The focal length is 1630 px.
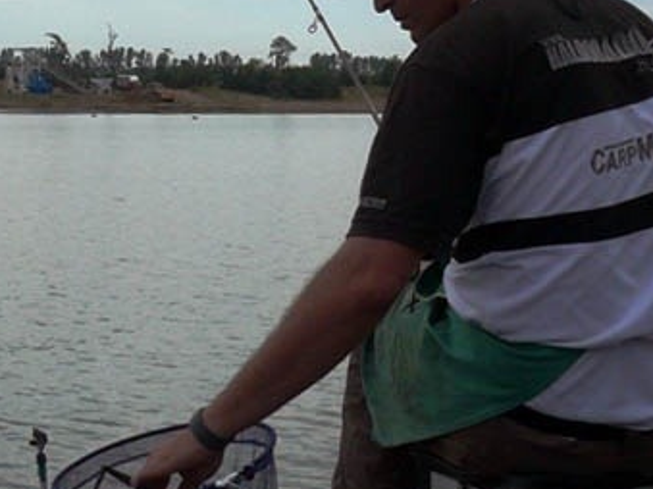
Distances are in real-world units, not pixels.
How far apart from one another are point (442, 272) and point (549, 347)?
0.39 m

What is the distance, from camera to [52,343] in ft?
43.7

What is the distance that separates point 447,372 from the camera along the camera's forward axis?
10.8ft

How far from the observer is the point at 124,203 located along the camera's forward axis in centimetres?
2831

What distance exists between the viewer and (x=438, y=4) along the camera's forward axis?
10.9 ft

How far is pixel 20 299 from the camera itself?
15.8 meters

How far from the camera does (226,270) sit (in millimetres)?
18506

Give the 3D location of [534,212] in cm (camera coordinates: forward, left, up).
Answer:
(308, -38, 6)

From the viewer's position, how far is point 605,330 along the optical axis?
124 inches

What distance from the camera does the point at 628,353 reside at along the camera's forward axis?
10.5ft

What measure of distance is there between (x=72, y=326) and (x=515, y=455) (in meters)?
11.3

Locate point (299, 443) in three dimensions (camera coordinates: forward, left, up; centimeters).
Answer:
(973, 17, -117)

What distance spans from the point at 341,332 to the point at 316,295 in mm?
76

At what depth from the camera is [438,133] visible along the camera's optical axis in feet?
9.68

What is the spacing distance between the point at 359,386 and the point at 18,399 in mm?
7738

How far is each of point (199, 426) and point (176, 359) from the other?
979cm

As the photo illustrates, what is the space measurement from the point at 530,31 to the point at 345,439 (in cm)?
123

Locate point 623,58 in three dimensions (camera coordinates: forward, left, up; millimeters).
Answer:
(3190, -560, 355)
